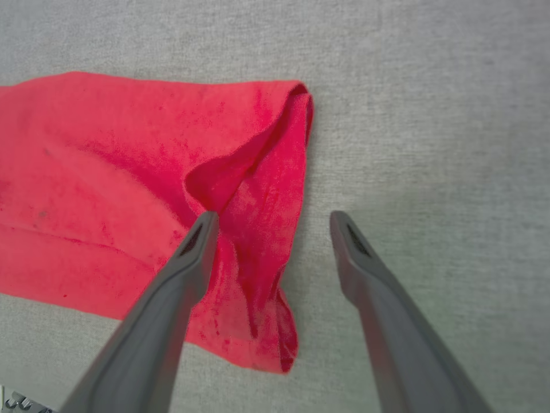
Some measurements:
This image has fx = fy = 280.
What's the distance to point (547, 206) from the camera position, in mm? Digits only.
112
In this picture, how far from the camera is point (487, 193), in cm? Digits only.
11.7
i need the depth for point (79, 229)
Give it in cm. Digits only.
16.3
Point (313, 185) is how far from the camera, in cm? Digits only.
13.5
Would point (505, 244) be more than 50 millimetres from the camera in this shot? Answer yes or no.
yes
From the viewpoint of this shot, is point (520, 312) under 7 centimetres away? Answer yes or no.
no
